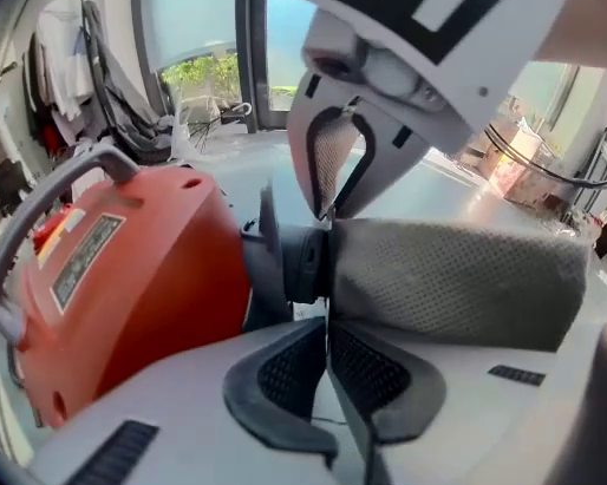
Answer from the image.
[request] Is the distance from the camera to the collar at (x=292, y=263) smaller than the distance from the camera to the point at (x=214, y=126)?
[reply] Yes
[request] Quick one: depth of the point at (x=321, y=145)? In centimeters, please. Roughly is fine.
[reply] 12 cm
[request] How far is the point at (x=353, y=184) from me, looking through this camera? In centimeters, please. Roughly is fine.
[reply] 13 cm
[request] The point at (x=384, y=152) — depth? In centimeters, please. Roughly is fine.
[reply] 10 cm
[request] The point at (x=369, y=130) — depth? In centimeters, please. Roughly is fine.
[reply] 9 cm
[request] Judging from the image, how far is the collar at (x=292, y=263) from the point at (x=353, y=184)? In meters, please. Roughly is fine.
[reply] 0.07 m
